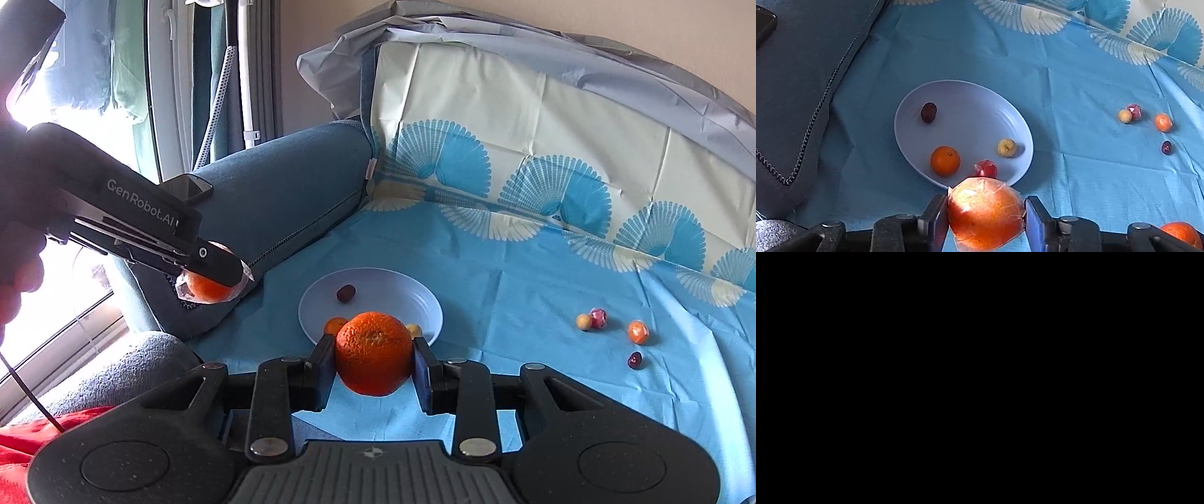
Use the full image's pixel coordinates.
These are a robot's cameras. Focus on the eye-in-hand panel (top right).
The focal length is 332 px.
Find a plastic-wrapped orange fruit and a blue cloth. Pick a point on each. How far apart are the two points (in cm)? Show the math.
Plastic-wrapped orange fruit: pixel (985, 218), depth ≈ 12.9 cm
Blue cloth: pixel (1087, 182), depth ≈ 48.9 cm
Gap across the image ≈ 16.2 cm
Depth gap = 48.9 − 12.9 = 36.0 cm
Straight-line distance = √(gap across the image² + depth gap²) = √(16.2² + 36.0²) = 39.5 cm
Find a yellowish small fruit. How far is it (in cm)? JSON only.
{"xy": [1007, 146], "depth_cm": 46.3}
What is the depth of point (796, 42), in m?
0.323
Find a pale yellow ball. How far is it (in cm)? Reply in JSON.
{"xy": [1124, 117], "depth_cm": 60.5}
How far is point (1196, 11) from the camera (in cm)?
76.6
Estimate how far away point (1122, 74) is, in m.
0.726
